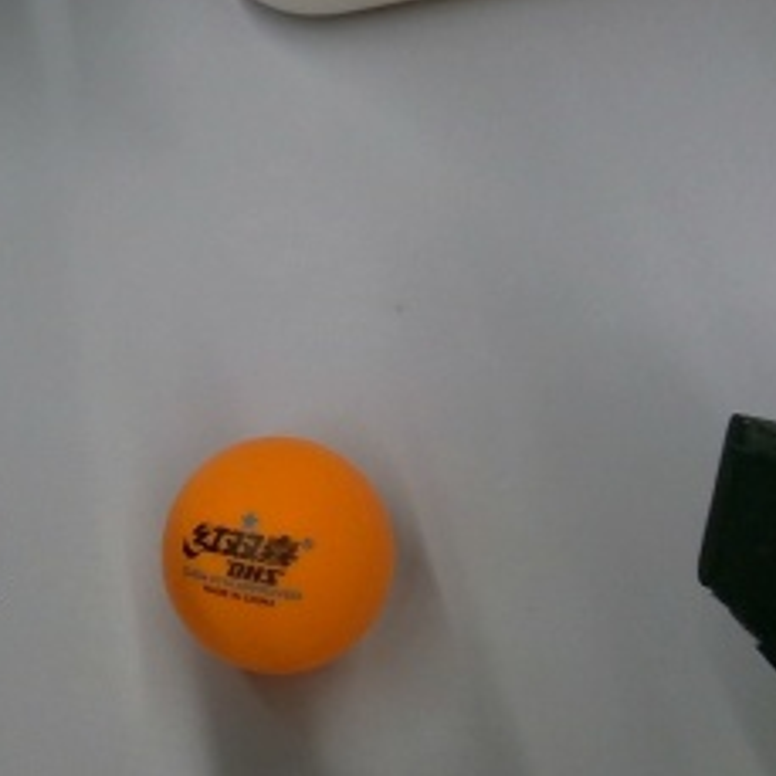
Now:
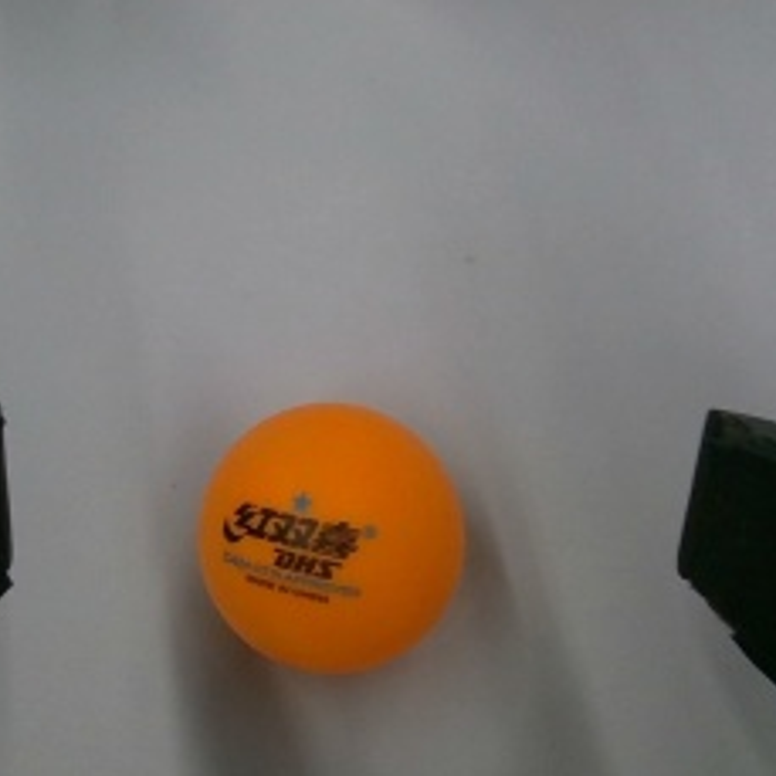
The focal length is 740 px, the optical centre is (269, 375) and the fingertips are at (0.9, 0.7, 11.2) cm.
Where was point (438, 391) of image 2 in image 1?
[373, 424]
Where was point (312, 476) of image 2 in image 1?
[259, 498]
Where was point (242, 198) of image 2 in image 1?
[194, 255]
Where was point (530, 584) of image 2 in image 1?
[458, 591]
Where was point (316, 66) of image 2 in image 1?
[263, 139]
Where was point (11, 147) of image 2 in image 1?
out of view
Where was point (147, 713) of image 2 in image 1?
[115, 718]
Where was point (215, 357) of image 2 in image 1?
[173, 398]
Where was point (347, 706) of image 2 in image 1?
[294, 702]
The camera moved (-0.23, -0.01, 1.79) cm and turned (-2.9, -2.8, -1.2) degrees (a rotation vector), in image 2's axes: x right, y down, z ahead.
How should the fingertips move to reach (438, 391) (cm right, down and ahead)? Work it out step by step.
Same point in image 1: (373, 424)
Lens distortion: small
Without the rotation = (373, 424) rotated by (2.9, 2.8, 1.2) degrees = (409, 389)
Parallax in x = 409 - 438 = -29 px
Pixels from centre = 409 - 269 = 140 px
Depth = (focal length · move right - pixels from centre · move ahead) / parallax = (740 · (-0.23) - 140 · 1.79) / (-29) = (-170.2 - 250.6) / (-29) = -420.8 / (-29) = 14.5 cm
Right of the camera = (x - centre x) · depth / focal length = (438 - 269) · 14.5 / 740 = 3.3 cm
Down from the camera = (y - centre y) · depth / focal length = (391 - 375) · 14.5 / 740 = 0.3 cm
Offset = (right, down, depth) - fingertips = (3.3, 0.3, 14.5) - (0.9, 0.7, 11.2) = (2.4, -0.4, 3.3) cm
Would closing now pinch that exact spot? no
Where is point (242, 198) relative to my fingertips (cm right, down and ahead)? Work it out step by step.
Same point in image 1: (194, 255)
Lens distortion: small
Without the rotation = (194, 255) rotated by (2.9, 2.8, 1.2) degrees = (233, 216)
Parallax in y = 216 - 198 = 18 px
Pixels from centre = 216 - 375 = -159 px
Depth = (focal length · move down - pixels from centre · move ahead) / parallax = (740 · (-0.01) - (-159) · 1.79) / 18 = (-7.4 - (-284.61)) / 18 = 277.21 / 18 = 15.4 cm
Right of the camera = (x - centre x) · depth / focal length = (242 - 269) · 15.4 / 740 = -0.6 cm
Down from the camera = (y - centre y) · depth / focal length = (198 - 375) · 15.4 / 740 = -3.7 cm
Offset = (right, down, depth) - fingertips = (-0.6, -3.7, 15.4) - (0.9, 0.7, 11.2) = (-1.5, -4.4, 4.2) cm
Would closing now pinch that exact spot? no
